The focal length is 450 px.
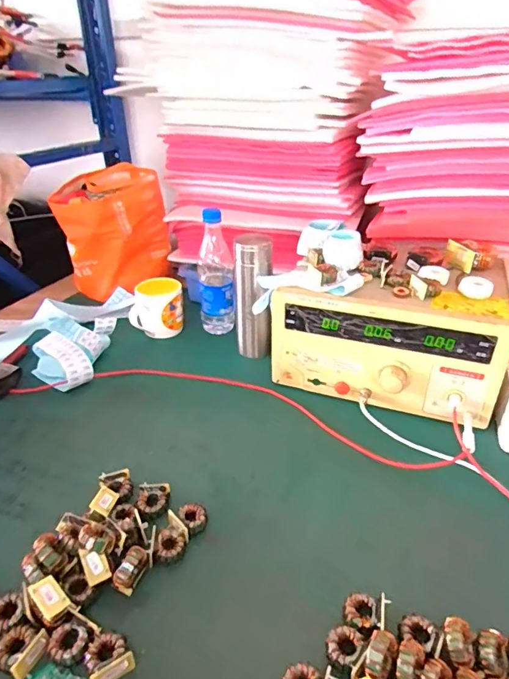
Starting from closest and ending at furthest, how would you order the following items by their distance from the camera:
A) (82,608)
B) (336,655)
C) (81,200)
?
(336,655)
(82,608)
(81,200)

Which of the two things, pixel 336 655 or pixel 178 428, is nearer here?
pixel 336 655

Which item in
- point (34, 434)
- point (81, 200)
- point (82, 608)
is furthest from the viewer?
point (81, 200)

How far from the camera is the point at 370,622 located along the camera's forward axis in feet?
1.299

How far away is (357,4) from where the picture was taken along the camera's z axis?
2.208ft

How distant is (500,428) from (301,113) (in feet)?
2.079

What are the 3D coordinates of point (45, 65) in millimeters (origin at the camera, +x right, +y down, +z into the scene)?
(-535, -699, 1158)

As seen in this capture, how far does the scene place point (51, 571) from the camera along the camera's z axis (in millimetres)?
426

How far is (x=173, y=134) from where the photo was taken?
3.044 ft

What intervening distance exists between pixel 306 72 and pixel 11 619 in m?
0.863

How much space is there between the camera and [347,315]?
2.000 ft

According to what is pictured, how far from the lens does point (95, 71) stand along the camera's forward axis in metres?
1.114

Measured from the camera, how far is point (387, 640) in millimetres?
366

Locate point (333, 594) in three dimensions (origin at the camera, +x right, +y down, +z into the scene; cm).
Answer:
(8.0, 25.6, 44.9)

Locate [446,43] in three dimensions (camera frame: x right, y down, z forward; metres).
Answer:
(0.288, -0.442, 0.672)

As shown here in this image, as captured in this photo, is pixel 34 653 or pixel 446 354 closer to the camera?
pixel 34 653

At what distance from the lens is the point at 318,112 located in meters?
0.816

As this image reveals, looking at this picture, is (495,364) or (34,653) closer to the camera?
(34,653)

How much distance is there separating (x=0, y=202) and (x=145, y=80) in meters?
0.383

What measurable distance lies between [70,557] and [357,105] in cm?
83.4

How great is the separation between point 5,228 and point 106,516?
79.6 cm

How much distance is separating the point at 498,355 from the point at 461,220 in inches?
11.62

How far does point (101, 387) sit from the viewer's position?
0.715 m
